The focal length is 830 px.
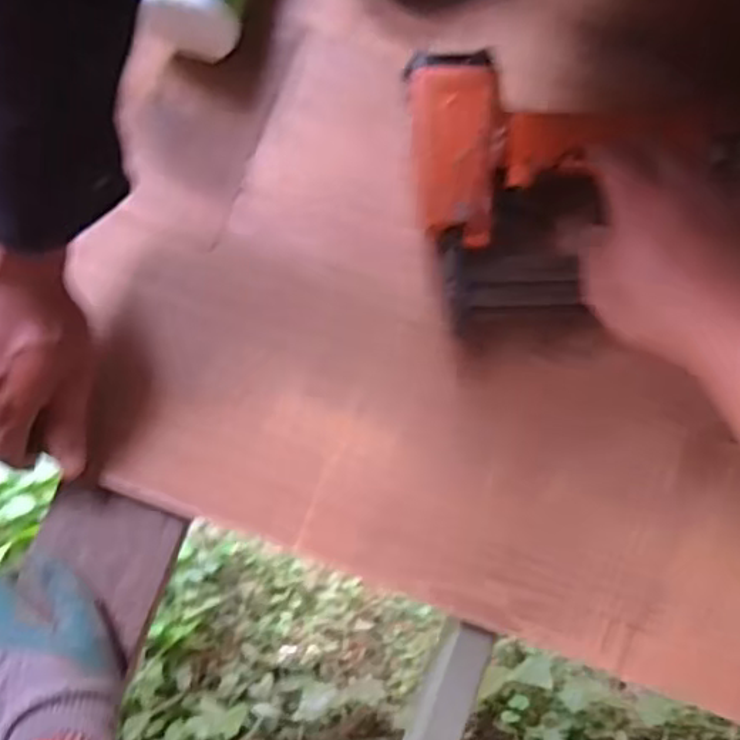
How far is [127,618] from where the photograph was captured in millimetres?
522

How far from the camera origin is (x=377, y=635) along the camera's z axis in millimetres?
1749

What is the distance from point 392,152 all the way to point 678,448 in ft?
0.902

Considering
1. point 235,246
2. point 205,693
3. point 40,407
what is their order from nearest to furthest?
point 40,407, point 235,246, point 205,693

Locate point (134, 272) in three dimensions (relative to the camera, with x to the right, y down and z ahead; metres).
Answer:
(-0.155, -0.062, 0.548)

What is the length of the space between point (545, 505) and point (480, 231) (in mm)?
183

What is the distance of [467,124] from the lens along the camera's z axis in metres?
0.527

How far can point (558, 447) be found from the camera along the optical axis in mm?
544

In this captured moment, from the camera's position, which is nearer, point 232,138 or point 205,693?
point 232,138

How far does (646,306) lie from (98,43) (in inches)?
11.81

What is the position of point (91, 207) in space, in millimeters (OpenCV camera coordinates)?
(-155, -89, 467)

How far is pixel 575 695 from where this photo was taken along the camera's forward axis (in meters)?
1.644

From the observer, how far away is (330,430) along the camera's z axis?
545 millimetres

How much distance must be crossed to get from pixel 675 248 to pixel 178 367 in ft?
1.021

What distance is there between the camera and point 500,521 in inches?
21.17

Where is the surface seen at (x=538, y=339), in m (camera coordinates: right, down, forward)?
(0.111, -0.018, 0.549)

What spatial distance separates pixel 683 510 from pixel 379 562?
0.202 m

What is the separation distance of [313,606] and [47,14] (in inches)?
61.52

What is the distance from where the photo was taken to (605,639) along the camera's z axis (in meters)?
0.524

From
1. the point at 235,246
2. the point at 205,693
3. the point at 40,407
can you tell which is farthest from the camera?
the point at 205,693

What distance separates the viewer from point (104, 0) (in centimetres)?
40.4

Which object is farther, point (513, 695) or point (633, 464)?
point (513, 695)
